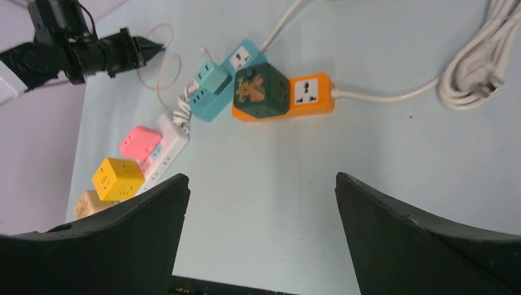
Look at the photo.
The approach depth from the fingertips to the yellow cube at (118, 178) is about 17 centimetres.
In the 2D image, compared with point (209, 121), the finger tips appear lower.
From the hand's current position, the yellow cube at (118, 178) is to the left.
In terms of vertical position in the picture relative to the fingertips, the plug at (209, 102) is further up.
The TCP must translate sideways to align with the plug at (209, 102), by 9 centimetres to the left.
